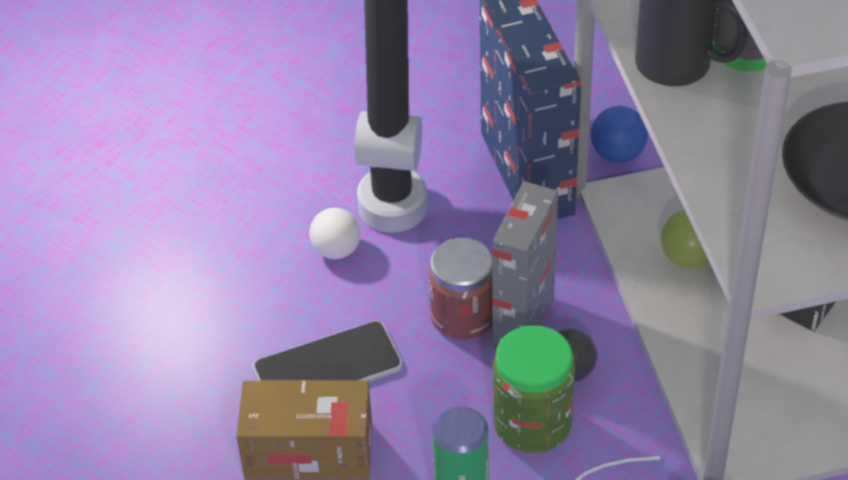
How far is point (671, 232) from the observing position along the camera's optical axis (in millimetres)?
1924

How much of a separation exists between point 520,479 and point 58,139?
2.404 feet

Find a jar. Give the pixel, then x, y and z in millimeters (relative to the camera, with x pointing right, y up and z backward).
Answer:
[533, 389], at (107, -145, -1733)

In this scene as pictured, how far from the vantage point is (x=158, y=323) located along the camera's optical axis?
194.5cm

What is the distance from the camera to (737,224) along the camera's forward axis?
1.61 m

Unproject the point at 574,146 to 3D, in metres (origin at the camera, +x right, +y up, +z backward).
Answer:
(0.164, 0.102, -1.945)

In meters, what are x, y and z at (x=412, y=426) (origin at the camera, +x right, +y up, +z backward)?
(-0.012, -0.193, -1.843)

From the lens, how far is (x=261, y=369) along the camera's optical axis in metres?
1.89

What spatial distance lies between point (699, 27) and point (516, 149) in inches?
13.58

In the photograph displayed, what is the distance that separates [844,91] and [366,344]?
0.56m

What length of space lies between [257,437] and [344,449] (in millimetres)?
87

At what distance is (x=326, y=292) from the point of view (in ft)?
6.45

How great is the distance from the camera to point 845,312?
1910 mm

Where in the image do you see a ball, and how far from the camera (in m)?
(335, 233), 1.957 m

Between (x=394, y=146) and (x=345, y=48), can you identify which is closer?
(x=394, y=146)

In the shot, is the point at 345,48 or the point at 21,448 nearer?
the point at 21,448

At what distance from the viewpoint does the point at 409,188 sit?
200.5 cm

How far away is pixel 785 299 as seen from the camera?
1552mm

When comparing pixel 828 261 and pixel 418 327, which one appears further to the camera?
pixel 418 327
